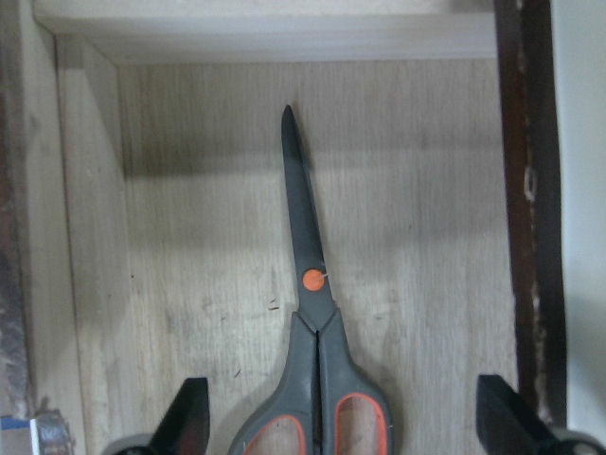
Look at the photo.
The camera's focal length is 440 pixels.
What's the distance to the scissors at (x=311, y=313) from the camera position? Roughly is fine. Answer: 21 cm
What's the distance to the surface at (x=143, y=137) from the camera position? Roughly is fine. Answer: 20 cm
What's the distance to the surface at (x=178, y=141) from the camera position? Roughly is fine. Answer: 20 cm
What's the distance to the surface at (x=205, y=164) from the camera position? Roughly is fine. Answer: 20 cm
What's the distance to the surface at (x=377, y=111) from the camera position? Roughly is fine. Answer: 21 cm
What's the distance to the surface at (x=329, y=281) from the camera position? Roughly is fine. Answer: 21 cm
